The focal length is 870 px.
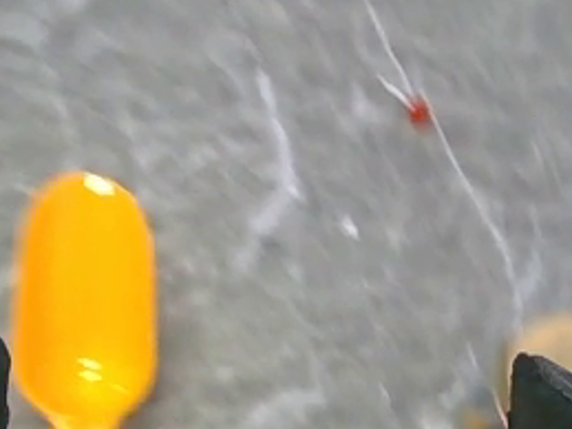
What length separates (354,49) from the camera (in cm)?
58.9

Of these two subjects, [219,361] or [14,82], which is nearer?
[219,361]

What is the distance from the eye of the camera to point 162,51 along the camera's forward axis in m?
0.55

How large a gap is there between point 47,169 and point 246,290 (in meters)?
0.13

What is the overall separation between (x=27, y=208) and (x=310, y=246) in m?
0.15

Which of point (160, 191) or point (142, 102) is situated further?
point (142, 102)

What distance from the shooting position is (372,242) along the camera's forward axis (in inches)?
19.33

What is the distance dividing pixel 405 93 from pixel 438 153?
0.05 meters

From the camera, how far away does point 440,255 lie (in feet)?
1.63

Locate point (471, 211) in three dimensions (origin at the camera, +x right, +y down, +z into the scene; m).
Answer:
(0.112, -0.002, 0.523)

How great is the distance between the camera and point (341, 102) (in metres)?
0.56

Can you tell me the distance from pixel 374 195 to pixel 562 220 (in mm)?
123

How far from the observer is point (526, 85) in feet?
2.00

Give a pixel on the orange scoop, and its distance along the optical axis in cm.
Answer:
(85, 372), 35.8 cm

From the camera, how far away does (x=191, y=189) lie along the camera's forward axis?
19.11 inches

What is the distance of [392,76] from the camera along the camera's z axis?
0.58m

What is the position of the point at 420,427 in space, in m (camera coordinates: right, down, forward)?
(0.067, 0.106, 0.425)

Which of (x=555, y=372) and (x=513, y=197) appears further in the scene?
(x=513, y=197)
